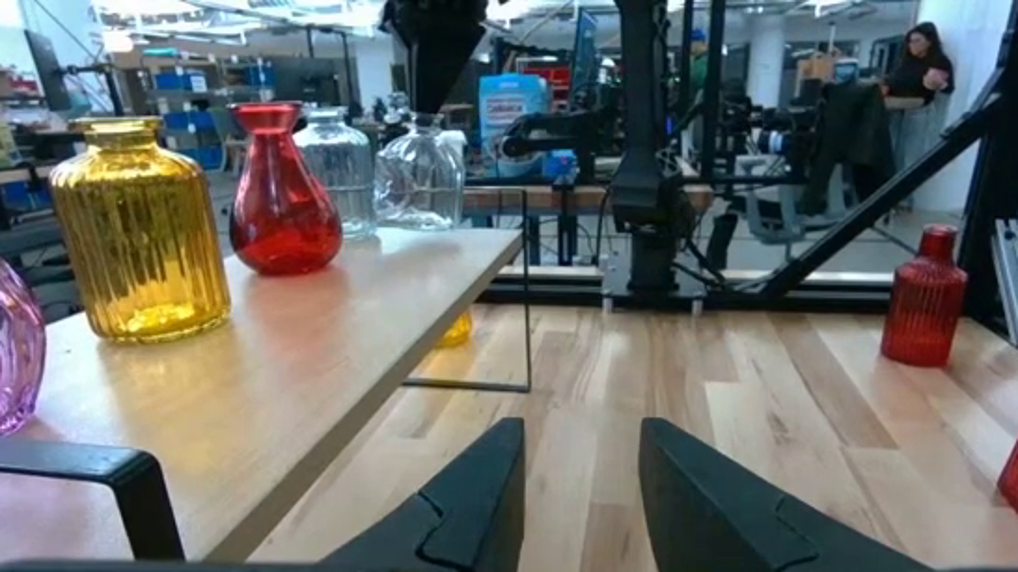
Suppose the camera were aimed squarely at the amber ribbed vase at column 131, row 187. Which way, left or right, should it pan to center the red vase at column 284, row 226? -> right
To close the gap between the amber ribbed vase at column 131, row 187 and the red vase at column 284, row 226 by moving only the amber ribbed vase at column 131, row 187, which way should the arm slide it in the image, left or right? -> right
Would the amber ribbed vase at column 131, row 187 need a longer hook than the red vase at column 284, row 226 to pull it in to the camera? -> no
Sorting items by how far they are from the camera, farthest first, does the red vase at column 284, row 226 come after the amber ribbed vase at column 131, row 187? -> no
